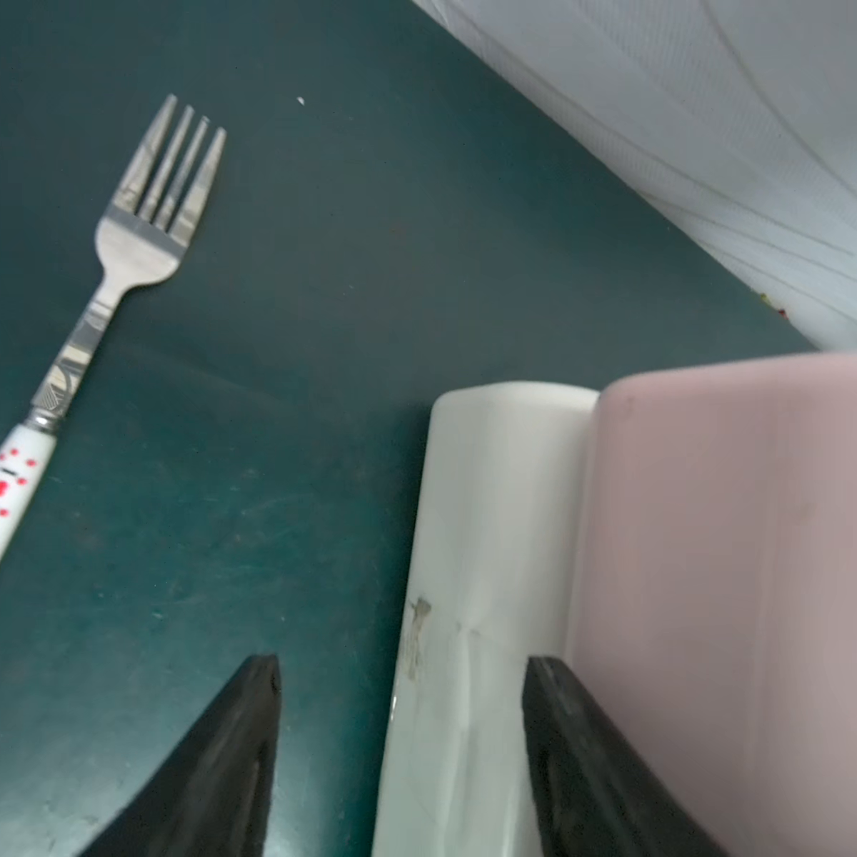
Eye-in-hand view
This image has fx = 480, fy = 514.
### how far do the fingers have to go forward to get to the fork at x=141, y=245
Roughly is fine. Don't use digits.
Ten centimetres

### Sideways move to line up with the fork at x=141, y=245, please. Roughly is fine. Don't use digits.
Left by eight centimetres

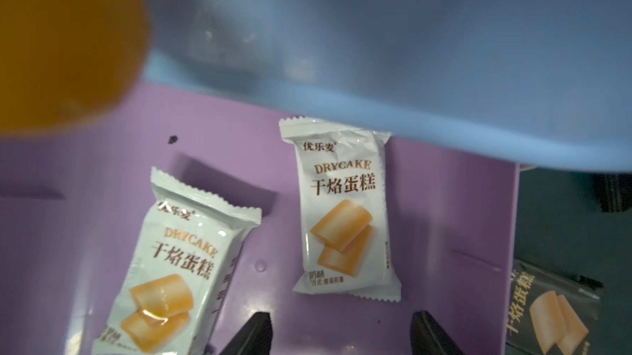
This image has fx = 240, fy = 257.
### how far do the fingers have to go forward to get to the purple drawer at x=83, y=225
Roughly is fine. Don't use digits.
Four centimetres

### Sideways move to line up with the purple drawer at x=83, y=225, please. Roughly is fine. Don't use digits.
Left by thirteen centimetres

